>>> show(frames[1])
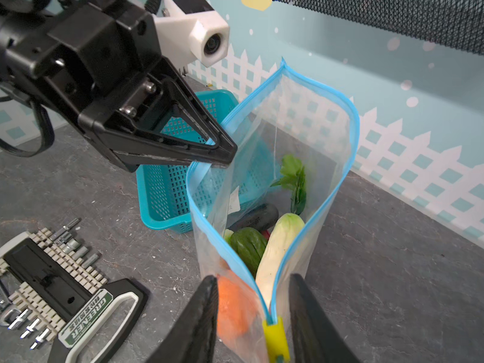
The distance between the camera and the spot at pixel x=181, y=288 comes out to 38 centimeters.
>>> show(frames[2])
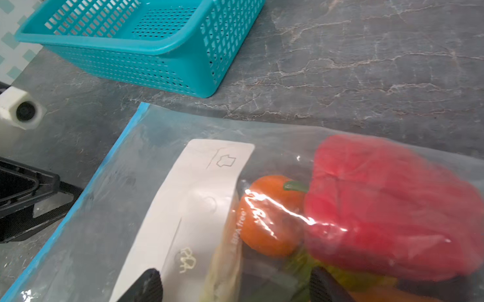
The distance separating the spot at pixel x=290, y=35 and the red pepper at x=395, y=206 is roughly 27 centimeters.
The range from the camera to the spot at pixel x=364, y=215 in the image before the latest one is 47 centimeters.
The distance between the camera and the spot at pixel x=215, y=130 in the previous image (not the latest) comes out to 16 centimeters.
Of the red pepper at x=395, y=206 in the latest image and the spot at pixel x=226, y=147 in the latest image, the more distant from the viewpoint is the spot at pixel x=226, y=147 in the latest image.
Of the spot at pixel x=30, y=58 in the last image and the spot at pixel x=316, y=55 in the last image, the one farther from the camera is the spot at pixel x=30, y=58 in the last image.
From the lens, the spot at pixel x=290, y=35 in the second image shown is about 31 centimeters away.
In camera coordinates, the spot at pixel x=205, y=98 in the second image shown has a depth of 30 centimeters.
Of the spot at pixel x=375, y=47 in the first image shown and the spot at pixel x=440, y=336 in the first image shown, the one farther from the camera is the spot at pixel x=375, y=47 in the first image shown.
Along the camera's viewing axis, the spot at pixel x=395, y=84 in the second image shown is 23 centimeters out.
